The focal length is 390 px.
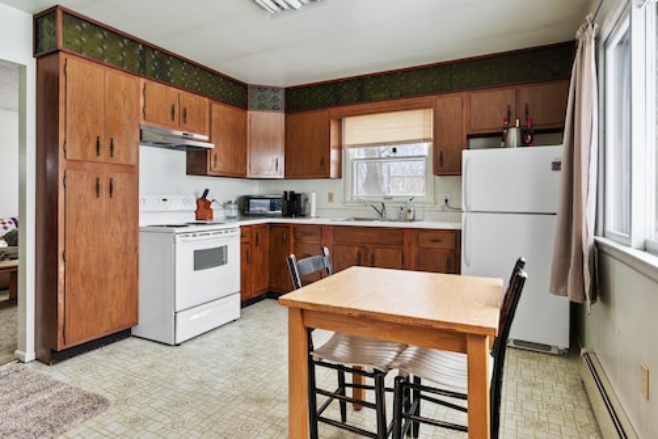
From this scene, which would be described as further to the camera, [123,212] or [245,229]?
[245,229]

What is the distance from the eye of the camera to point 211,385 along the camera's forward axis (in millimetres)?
2456

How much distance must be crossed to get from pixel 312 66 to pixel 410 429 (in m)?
3.24

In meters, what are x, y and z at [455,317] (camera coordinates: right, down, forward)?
(0.42, 0.33, 1.36)

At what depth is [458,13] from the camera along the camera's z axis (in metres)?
2.75

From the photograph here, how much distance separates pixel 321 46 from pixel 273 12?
74 cm

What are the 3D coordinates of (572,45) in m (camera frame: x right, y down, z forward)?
(2.02, -1.45, 3.27)

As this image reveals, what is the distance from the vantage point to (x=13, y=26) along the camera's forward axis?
260cm

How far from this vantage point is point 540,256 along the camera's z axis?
3010 millimetres

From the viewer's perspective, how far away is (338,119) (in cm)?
449

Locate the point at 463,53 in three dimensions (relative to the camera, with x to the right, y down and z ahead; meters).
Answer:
(1.21, -1.51, 3.54)

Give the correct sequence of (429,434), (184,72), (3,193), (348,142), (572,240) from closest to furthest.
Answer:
(429,434) < (572,240) < (184,72) < (348,142) < (3,193)

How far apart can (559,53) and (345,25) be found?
1.87 m

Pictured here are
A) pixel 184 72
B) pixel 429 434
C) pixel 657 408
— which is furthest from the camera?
pixel 184 72

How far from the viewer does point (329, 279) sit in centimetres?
193

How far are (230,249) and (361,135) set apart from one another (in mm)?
1972

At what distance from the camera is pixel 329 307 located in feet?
4.88

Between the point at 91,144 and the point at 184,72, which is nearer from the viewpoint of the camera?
the point at 91,144

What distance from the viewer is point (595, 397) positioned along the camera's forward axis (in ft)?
7.25

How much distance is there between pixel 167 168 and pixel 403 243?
2427 mm

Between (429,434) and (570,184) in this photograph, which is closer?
(429,434)

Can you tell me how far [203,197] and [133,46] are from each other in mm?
1589

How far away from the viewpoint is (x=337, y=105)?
14.4ft
